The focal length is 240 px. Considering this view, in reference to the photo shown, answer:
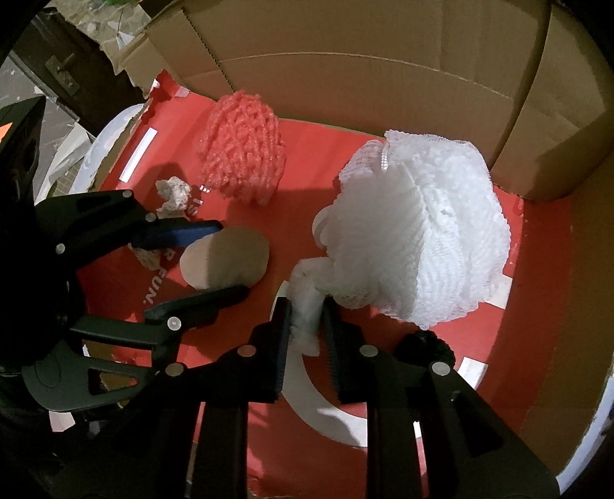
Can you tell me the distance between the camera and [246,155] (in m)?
0.128

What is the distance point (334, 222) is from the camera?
105 millimetres

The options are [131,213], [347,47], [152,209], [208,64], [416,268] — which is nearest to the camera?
[416,268]

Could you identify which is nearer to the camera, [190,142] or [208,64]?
[208,64]

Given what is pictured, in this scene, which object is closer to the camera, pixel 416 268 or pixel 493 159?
pixel 416 268

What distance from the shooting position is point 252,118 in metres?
0.127

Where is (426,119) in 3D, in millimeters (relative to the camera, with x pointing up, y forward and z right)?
(77, 117, 75)

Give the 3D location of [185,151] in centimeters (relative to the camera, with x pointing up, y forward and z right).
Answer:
(8.8, 19.0, -11.2)

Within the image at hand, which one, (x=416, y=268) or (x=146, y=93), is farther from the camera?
(x=146, y=93)

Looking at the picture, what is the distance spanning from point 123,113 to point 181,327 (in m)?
0.511

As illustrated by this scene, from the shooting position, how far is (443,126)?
113 millimetres

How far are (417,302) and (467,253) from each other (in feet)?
0.081

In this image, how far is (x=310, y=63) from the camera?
11.7 centimetres

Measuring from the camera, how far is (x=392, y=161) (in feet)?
0.284

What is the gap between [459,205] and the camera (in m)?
0.065

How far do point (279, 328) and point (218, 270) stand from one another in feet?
0.216

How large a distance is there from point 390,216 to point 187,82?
232mm

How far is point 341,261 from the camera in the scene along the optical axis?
96 millimetres

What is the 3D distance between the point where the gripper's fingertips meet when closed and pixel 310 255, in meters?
0.033

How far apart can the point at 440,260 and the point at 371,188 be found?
39 mm

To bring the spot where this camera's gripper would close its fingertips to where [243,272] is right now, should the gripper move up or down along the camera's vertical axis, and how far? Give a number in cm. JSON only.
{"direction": "up", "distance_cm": 2.0}

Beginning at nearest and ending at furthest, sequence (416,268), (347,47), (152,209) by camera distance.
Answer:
(416,268) → (347,47) → (152,209)

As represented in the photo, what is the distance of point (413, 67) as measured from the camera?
0.289 ft

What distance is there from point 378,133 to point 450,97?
6.6cm

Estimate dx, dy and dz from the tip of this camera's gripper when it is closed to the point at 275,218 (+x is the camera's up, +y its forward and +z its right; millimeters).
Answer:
(54, 27, -21)

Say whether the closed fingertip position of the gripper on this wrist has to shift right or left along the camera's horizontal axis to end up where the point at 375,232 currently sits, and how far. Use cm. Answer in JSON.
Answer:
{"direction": "right", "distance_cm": 2.4}

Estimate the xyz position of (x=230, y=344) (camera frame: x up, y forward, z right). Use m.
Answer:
(-0.063, 0.136, -0.048)
